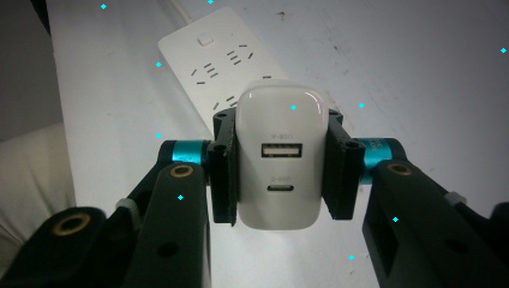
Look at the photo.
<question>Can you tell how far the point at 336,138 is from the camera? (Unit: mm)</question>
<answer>around 85 millimetres</answer>
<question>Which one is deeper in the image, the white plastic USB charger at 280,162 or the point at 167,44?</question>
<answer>the point at 167,44</answer>
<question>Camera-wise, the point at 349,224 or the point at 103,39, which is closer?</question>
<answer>the point at 349,224</answer>
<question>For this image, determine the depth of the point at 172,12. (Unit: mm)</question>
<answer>around 306 millimetres</answer>
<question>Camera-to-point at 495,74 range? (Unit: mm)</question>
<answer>around 268 millimetres</answer>
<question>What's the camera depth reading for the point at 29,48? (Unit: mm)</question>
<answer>around 1183 millimetres</answer>
